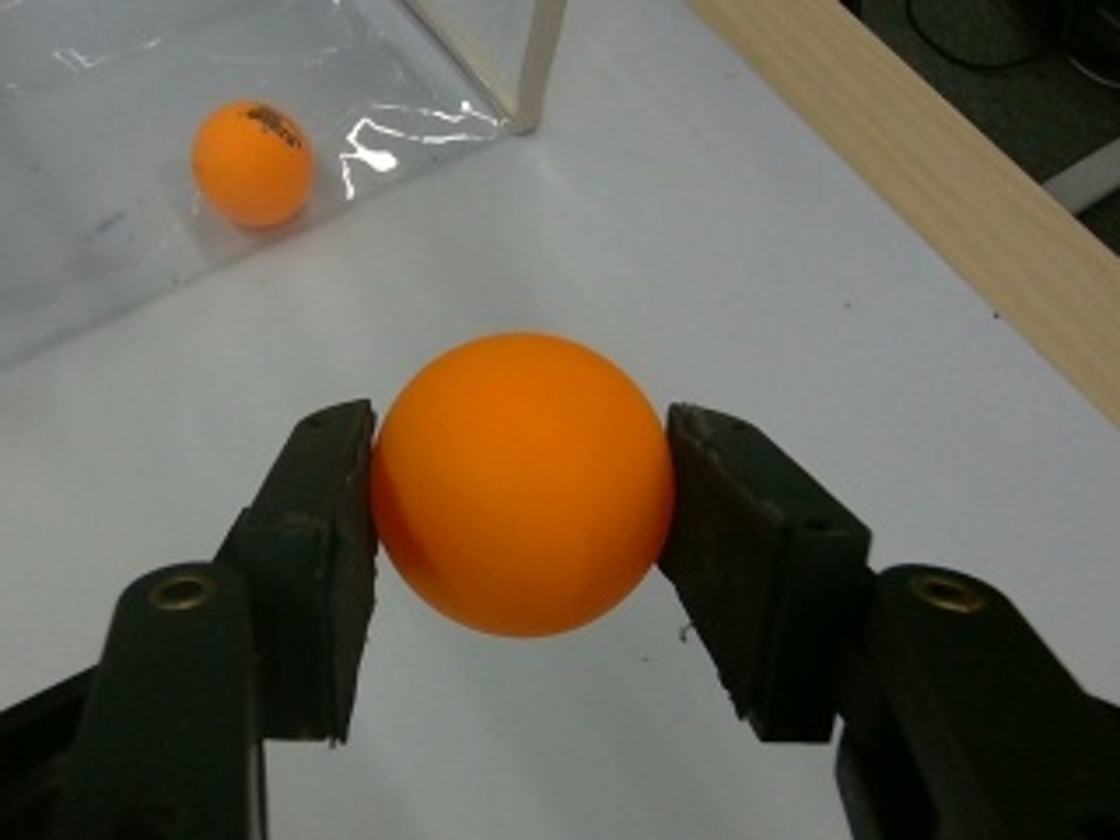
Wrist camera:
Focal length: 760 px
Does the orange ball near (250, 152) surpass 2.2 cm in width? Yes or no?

Yes.

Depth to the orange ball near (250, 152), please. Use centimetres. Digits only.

24.0

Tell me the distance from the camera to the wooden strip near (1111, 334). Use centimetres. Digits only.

31.7

